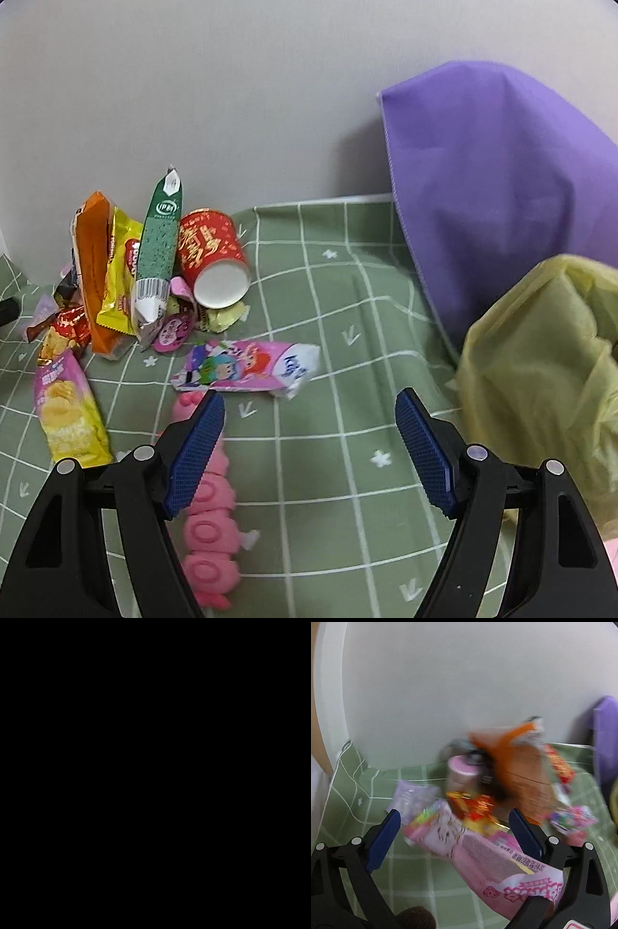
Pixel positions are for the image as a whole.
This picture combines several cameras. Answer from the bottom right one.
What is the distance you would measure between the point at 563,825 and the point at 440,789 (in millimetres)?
234

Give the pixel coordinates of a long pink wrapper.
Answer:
(479, 856)

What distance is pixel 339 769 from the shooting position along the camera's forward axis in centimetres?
13.7

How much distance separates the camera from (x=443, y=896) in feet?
0.40

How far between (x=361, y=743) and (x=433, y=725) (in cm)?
13.7

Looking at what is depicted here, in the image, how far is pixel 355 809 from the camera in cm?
16.4

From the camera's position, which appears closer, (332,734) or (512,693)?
(332,734)

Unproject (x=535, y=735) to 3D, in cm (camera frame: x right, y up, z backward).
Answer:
(8.1, 4.5, -14.9)

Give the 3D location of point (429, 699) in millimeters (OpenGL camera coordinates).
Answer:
(-52, 117, -197)

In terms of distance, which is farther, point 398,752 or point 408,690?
point 398,752

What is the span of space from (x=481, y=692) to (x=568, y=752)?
0.26 m

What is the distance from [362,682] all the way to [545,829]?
0.38 m

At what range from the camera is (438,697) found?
0.20 m

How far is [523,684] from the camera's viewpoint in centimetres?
20.6

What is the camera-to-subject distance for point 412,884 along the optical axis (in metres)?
0.12

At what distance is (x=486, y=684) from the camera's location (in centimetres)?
19.9

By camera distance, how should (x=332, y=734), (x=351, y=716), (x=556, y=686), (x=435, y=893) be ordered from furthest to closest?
(x=556, y=686)
(x=351, y=716)
(x=332, y=734)
(x=435, y=893)

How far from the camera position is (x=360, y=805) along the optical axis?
178mm
